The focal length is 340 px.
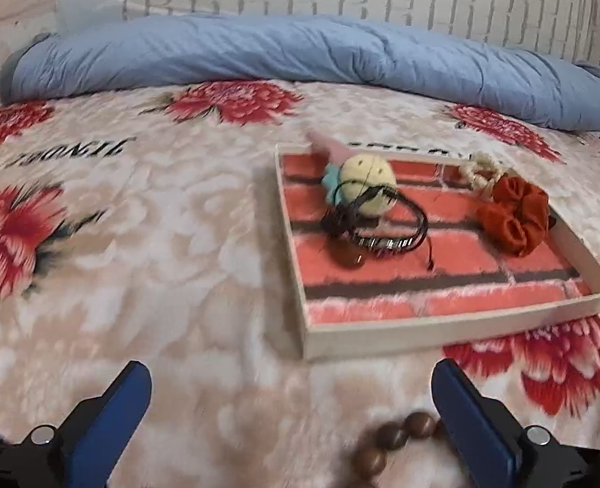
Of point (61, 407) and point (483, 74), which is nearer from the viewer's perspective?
point (61, 407)

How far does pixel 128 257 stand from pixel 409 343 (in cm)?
23.0

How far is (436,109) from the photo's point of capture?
0.664m

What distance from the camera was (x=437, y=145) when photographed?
48.9 cm

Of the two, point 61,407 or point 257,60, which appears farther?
point 257,60

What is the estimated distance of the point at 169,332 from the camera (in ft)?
0.702

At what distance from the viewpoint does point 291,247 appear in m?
0.234

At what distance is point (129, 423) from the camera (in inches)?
3.33

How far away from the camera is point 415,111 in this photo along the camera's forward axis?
0.625 m

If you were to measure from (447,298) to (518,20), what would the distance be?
1344 millimetres

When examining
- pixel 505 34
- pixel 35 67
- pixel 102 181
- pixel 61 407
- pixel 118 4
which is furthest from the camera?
pixel 505 34

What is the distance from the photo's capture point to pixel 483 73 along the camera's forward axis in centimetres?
69.9

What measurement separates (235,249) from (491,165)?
34.2 cm

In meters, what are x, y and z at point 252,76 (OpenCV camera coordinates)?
(-0.101, -0.371, 0.690)

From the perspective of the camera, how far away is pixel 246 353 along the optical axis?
20.7cm

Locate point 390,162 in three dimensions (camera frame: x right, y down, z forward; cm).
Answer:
(10.6, -9.7, 38.9)

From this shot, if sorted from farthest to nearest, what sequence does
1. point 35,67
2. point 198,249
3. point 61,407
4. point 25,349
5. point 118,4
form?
point 118,4
point 35,67
point 198,249
point 25,349
point 61,407

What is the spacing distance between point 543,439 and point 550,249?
1.171 ft

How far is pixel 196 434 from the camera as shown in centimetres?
16.4

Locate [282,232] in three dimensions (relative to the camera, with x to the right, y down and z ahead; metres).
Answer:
(-0.015, -0.010, 0.290)

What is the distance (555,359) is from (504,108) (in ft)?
2.452

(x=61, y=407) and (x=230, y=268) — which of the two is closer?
(x=61, y=407)

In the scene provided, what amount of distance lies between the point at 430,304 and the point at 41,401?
288 millimetres
